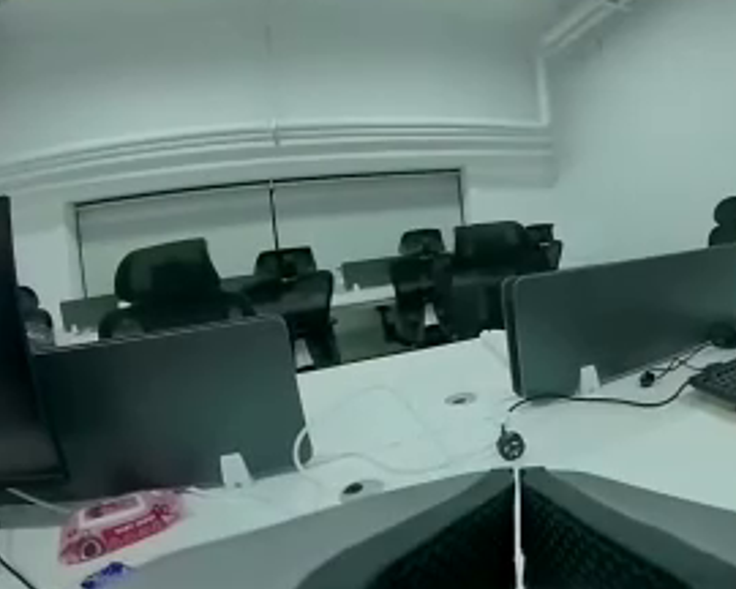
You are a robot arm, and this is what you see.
Between the spot at <284, 151> and the spot at <639, 129>, the nearer to the camera turns out to be the spot at <639, 129>.
The spot at <399, 20> has a depth from the camera of 315 cm.
In this image, the depth of the spot at <257, 53> is roughly 308 cm.
The range from the camera to the spot at <355, 437> is 77 cm.
The estimated depth of the spot at <639, 317> from the camera is 72 cm.
The range from the camera to the spot at <260, 312> is 242 cm.
Straight-line distance, the spot at <355, 437> to the spot at <260, 312>: 175 cm.
